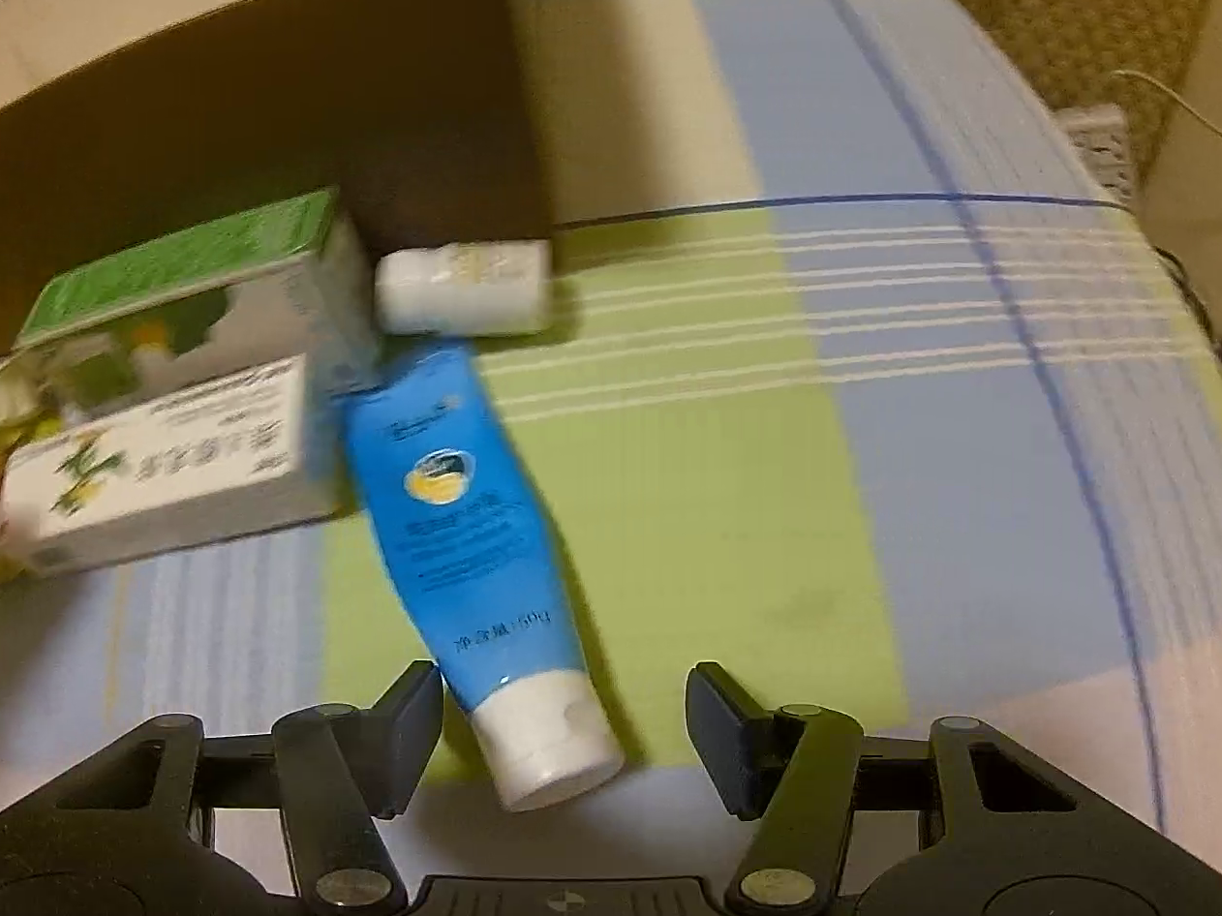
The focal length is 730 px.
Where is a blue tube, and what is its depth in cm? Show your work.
Pixel: (469, 513)
Edges: (404, 610), (555, 543)
Apparent size = sqrt((555 - 404)^2 + (610 - 543)^2) = 165 px
Real size: about 3.7 cm
Distance = focal length * real size / apparent size = 730 * 3.7 / 165 = 16.4 cm
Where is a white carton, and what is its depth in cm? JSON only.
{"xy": [170, 466], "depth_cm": 18.3}
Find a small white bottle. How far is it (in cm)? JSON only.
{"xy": [464, 285], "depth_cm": 20.3}
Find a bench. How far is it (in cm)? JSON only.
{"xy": [760, 437], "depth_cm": 20.2}
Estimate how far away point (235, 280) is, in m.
0.172
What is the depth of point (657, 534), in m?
0.194
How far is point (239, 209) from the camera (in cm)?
18.1
